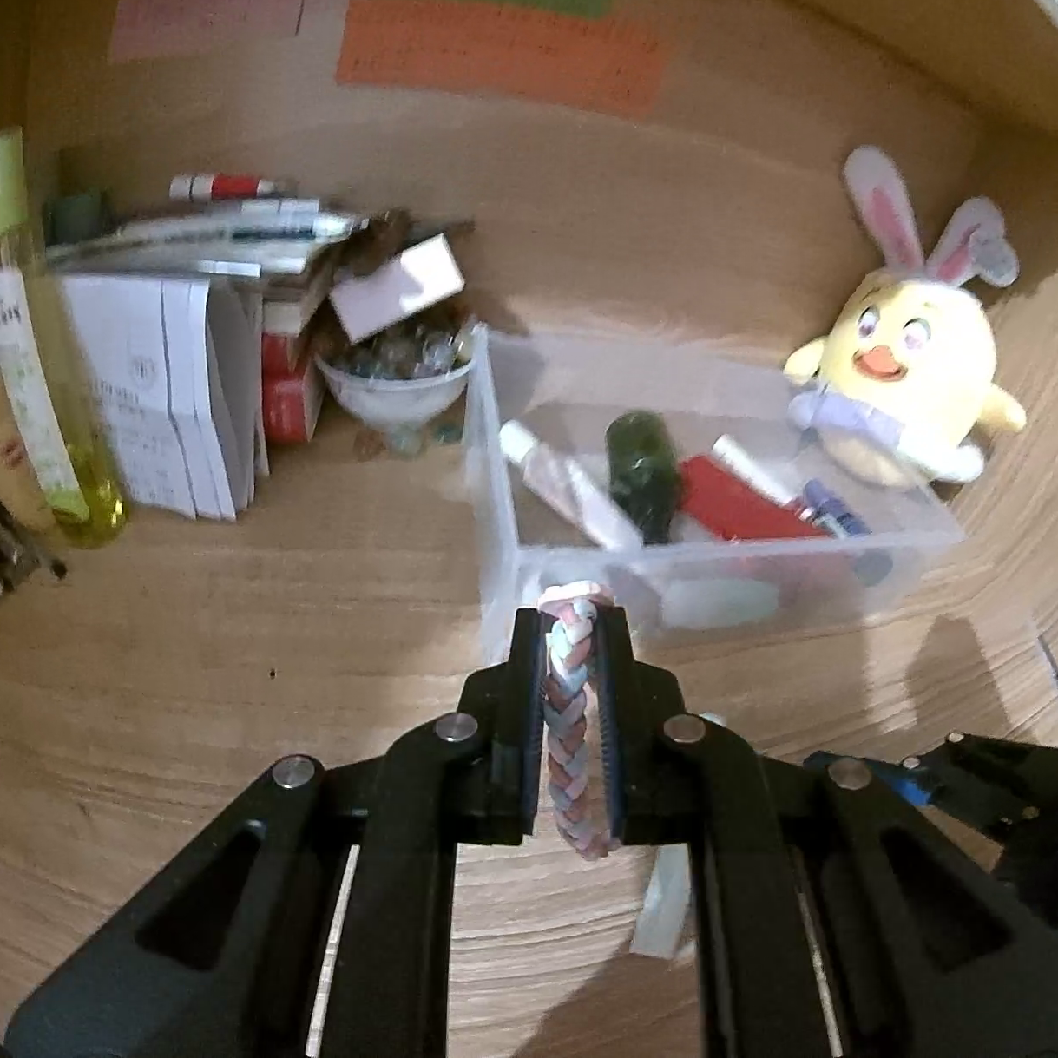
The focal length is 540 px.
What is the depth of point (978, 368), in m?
0.309
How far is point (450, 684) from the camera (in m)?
0.211
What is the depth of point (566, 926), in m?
0.143
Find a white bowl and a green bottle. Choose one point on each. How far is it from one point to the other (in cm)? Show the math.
White bowl: pixel (383, 405), depth ≈ 28.9 cm
Green bottle: pixel (643, 468), depth ≈ 28.8 cm
Difference across the image ≈ 15.1 cm
Depth difference = 28.9 − 28.8 = 0.1 cm
Total distance = √(difference across the image² + depth difference²) = √(15.1² + 0.1²) = 15.1 cm
